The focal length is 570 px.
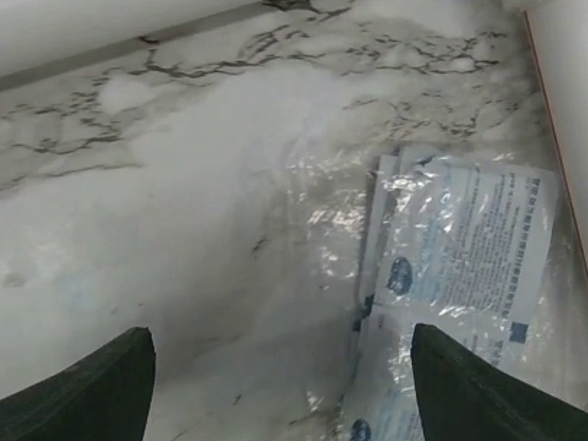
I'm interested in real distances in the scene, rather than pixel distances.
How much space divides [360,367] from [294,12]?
103mm

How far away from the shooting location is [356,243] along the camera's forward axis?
0.555 ft

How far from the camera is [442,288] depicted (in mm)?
165

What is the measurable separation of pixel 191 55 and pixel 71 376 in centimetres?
9.3

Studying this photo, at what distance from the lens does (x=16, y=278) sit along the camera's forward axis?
0.515 ft

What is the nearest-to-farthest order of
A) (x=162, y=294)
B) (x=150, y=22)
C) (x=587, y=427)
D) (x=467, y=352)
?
(x=587, y=427) → (x=467, y=352) → (x=150, y=22) → (x=162, y=294)

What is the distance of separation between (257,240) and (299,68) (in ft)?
0.165

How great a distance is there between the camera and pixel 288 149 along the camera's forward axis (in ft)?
0.542

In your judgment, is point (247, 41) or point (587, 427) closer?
point (587, 427)

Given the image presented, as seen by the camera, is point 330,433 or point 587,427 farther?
point 330,433

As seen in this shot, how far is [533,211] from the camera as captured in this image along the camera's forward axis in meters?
0.168

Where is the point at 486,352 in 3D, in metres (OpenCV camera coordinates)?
(0.058, 0.040, 0.168)

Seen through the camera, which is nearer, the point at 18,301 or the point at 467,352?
the point at 467,352

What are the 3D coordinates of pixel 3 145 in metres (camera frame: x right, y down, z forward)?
(-0.078, -0.020, 0.155)

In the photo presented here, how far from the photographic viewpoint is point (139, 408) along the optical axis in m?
0.134

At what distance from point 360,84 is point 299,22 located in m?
0.024

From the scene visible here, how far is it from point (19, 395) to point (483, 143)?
139 millimetres

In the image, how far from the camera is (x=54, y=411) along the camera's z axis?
0.296 ft

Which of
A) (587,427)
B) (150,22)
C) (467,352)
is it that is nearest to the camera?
(587,427)

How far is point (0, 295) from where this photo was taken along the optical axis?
0.514 ft

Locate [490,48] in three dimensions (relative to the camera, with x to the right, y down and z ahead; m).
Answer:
(0.058, -0.051, 0.171)

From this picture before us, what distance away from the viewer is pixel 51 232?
15.8cm

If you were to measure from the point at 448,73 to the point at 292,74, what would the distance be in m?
0.046
